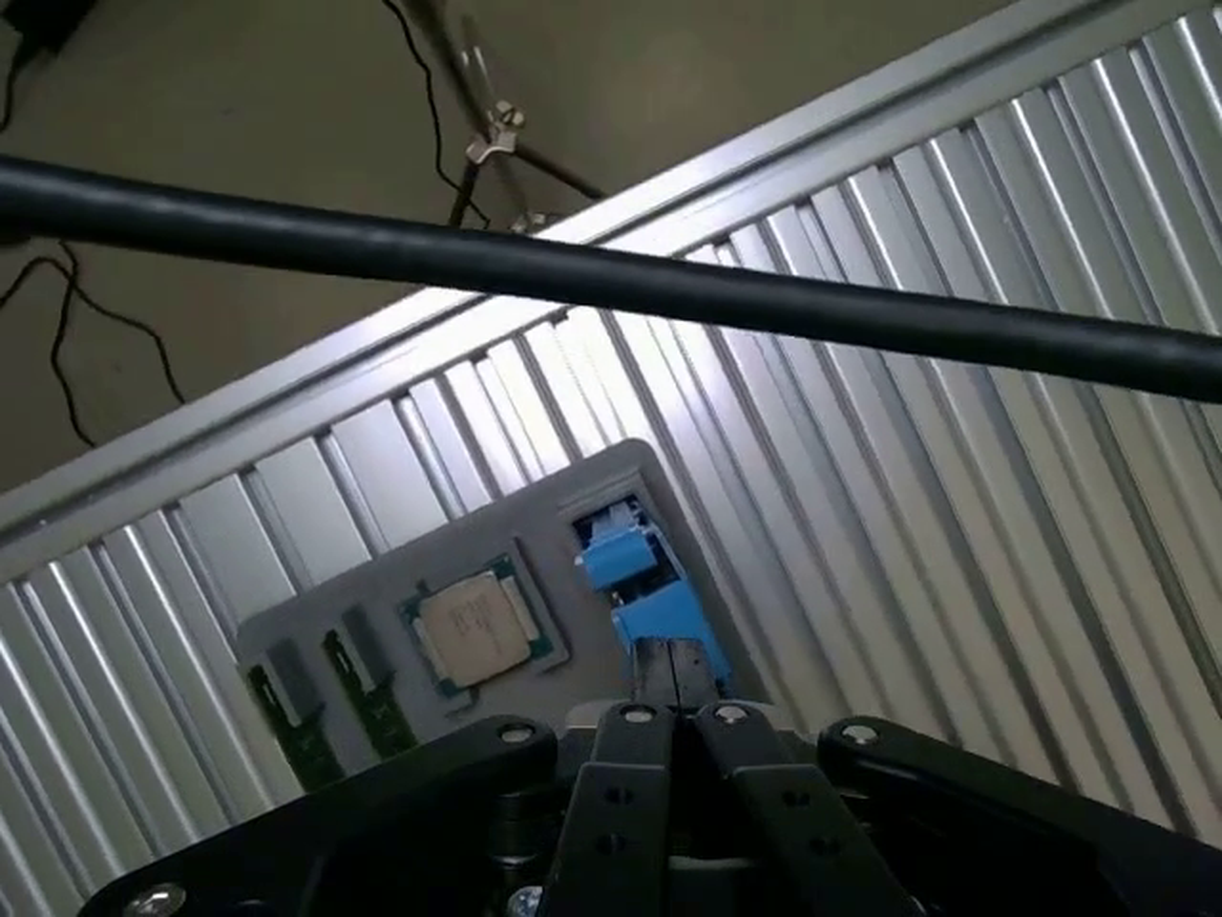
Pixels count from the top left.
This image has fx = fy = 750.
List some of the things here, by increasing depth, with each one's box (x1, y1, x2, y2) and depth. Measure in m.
1. blue plastic part: [582, 527, 657, 590]; 0.173 m
2. blue plastic part: [613, 581, 731, 682]; 0.177 m
3. green RAM module: [323, 611, 416, 760]; 0.320 m
4. green RAM module: [248, 665, 346, 791]; 0.321 m
5. gray foam tray: [237, 441, 764, 774]; 0.332 m
6. black tripod stand: [405, 0, 605, 233]; 0.787 m

